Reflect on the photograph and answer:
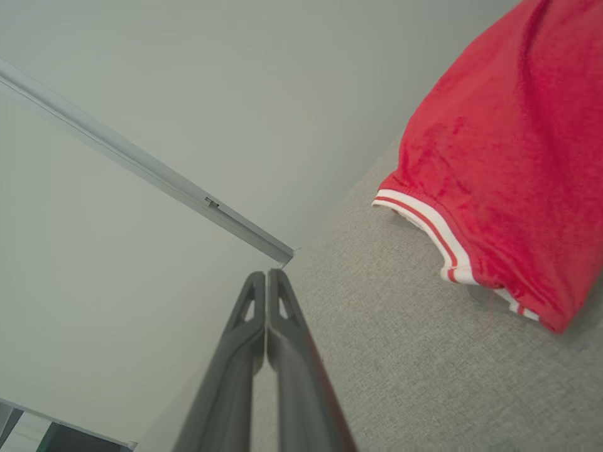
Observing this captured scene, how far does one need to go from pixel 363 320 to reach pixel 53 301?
0.918 meters

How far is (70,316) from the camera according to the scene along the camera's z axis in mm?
801

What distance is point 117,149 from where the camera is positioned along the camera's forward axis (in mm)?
657

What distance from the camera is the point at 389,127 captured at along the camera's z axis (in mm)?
729

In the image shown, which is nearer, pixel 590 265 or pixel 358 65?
pixel 590 265

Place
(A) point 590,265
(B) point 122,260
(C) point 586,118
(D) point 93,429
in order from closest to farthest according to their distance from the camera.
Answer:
1. (A) point 590,265
2. (C) point 586,118
3. (B) point 122,260
4. (D) point 93,429

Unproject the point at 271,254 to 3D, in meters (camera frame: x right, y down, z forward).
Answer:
(-0.081, 0.076, 0.820)

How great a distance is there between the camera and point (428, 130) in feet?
0.852

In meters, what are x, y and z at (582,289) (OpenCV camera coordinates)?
(0.126, 0.029, 0.150)

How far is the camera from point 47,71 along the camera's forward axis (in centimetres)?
57.9

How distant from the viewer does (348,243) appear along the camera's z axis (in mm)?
367

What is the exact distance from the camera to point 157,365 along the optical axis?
911 mm

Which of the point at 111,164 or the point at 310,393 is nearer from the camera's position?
the point at 310,393

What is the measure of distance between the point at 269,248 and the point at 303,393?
0.759 m

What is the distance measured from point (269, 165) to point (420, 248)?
50.8 centimetres

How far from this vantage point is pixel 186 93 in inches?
25.09

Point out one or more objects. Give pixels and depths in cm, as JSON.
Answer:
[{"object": "garment", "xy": [538, 157], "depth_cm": 18.0}]

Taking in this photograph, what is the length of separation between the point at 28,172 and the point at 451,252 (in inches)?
33.91
